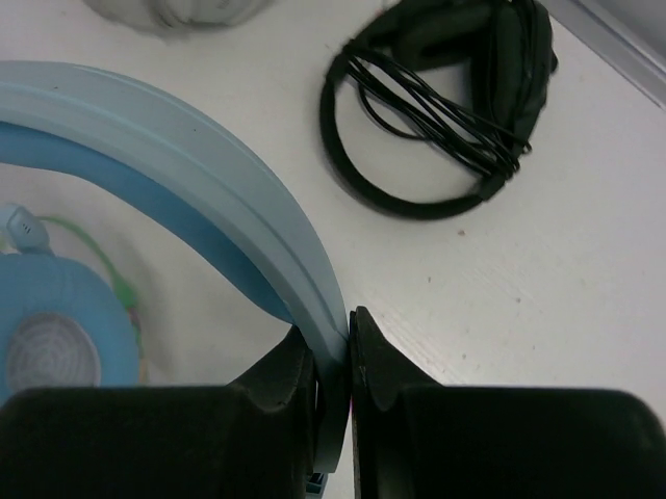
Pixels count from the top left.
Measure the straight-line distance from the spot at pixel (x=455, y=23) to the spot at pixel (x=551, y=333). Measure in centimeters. 25 centimeters.
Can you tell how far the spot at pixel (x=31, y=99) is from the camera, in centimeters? 8 centimeters.
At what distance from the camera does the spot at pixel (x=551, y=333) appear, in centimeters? 32 centimeters.
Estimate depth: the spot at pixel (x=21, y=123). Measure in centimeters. 8 centimeters.
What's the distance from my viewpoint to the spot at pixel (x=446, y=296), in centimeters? 33 centimeters.
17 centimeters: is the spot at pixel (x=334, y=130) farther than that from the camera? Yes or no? Yes.
